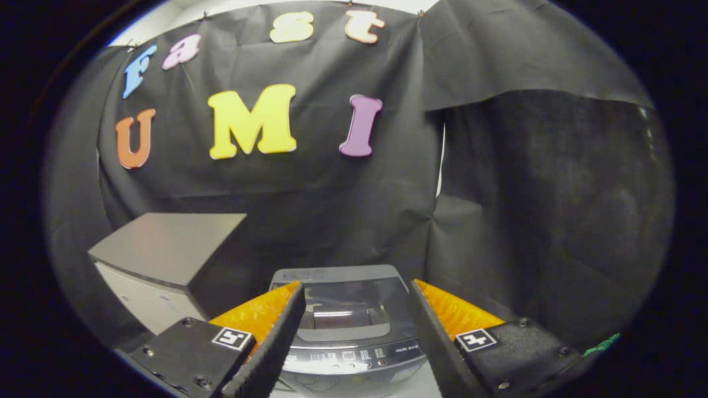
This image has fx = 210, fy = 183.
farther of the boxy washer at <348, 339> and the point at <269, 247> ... The point at <269, 247>
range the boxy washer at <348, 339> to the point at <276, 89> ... 936 mm
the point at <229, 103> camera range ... 641 mm
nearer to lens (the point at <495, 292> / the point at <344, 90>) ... The point at <495, 292>
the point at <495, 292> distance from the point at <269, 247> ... 942 mm
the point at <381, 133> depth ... 848 mm
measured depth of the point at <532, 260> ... 458 mm
